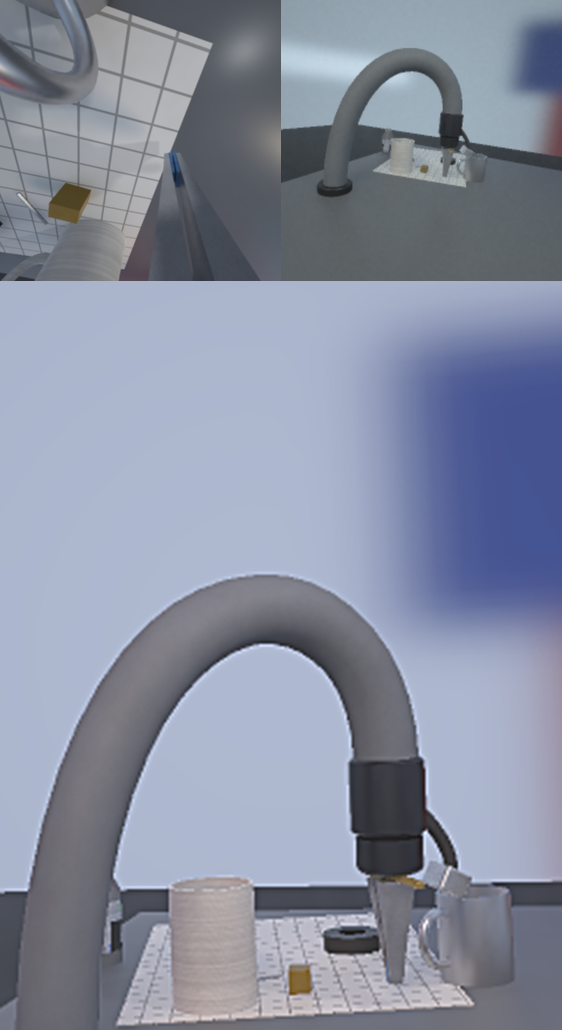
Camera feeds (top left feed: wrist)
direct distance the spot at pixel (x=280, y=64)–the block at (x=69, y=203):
19.1 cm.
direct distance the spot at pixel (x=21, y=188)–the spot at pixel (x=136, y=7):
19.2 cm.
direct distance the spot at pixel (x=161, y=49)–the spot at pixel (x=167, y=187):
7.9 cm.
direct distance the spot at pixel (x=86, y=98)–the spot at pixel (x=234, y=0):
10.4 cm.
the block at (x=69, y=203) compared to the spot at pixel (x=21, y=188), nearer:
The block at (x=69, y=203).
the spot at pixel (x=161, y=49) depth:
8.0 cm.
